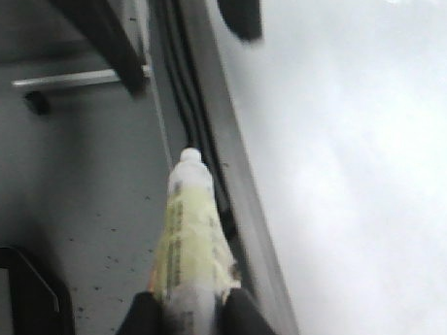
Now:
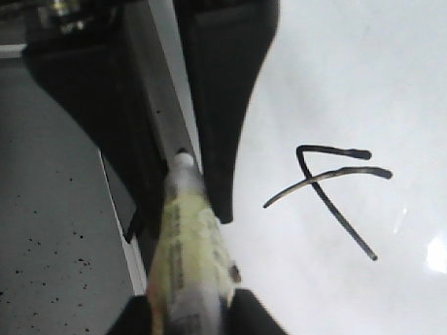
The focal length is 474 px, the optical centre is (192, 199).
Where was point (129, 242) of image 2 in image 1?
hidden
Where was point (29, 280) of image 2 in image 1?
[108, 297]
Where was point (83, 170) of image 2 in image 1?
[158, 189]
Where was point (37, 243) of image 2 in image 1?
[115, 261]
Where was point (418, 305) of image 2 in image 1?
out of view
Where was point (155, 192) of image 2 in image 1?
moved
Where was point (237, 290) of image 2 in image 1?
on the gripper
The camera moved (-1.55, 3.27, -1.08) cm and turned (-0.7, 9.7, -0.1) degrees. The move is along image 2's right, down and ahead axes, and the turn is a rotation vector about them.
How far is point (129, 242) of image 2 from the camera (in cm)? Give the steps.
Same point in image 1: hidden, so can't triangulate
Estimated depth: about 65.9 cm
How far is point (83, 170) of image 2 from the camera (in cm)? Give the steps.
Same point in image 1: (158, 189)
Lens distortion: small
Without the rotation = (158, 189) rotated by (0.7, -9.7, 0.1) degrees = (76, 183)
Parallax in y = 183 - 170 = 13 px
Pixels from centre = 183 - 199 = -16 px
Depth = (focal length * move down - pixels from centre * move ahead) / parallax = (474 * 3.27 - (-16) * (-1.08)) / 13 = (1549.98 - 17.28) / 13 = 1532.7 / 13 = 117.9 cm
